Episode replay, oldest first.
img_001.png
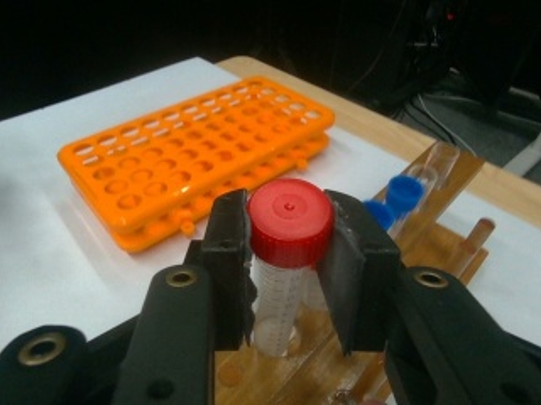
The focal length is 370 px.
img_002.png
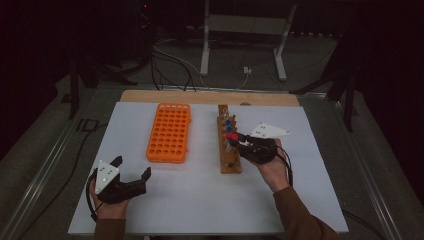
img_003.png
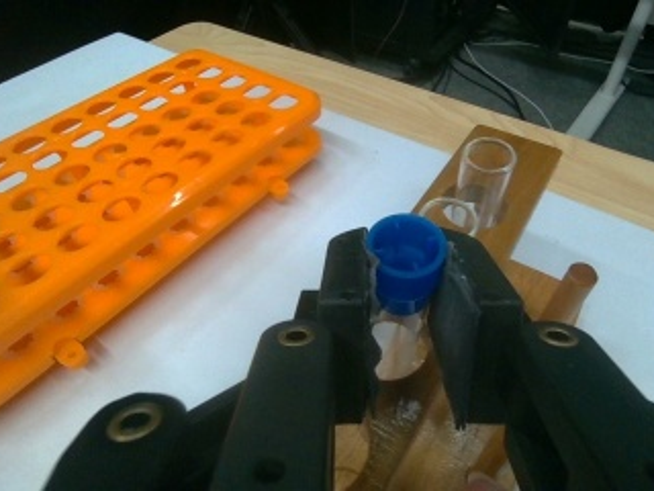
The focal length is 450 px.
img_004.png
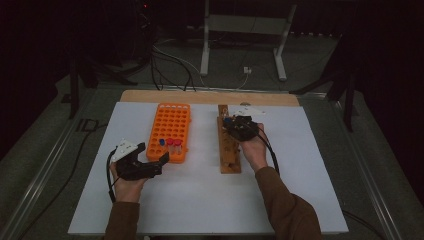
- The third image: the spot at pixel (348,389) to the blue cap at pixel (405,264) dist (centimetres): 3
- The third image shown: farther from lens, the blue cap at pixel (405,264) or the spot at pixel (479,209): spot at pixel (479,209)
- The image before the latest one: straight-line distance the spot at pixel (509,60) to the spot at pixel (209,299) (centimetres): 176
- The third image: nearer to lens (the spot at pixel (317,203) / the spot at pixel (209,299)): spot at pixel (209,299)
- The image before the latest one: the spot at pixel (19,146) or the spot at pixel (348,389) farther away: spot at pixel (19,146)
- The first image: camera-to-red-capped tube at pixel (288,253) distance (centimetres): 9
